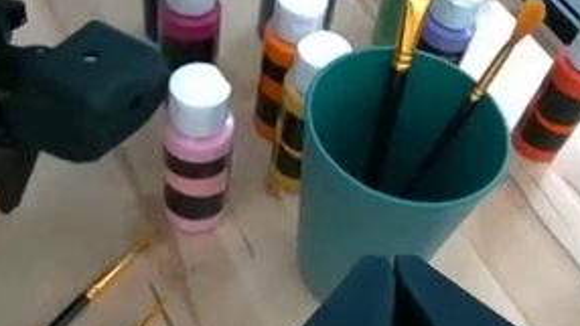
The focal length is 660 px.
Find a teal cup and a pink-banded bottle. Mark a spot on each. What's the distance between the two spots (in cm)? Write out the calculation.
Teal cup: at (357, 221), depth ≈ 26.7 cm
Pink-banded bottle: at (199, 120), depth ≈ 29.0 cm
Offset across the image ≈ 8.1 cm
Depth offset = 29.0 − 26.7 = 2.3 cm
Distance = √(offset across the image² + depth offset²) = √(8.1² + 2.3²) = 8.4 cm
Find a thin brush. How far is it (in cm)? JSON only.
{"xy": [530, 21], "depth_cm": 26.9}
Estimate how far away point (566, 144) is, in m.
0.45
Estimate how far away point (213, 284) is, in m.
0.34
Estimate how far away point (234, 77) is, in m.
0.43
